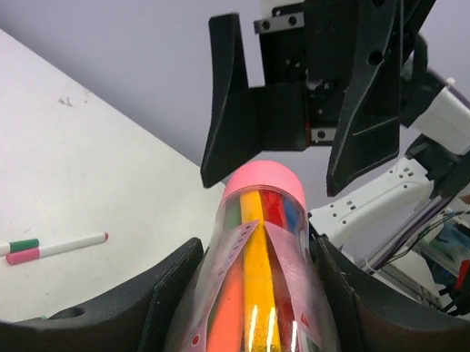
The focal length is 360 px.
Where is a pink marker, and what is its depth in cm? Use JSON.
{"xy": [44, 251], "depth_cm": 41.3}
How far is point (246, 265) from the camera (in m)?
0.103
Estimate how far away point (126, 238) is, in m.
0.513
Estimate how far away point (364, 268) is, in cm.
86.8
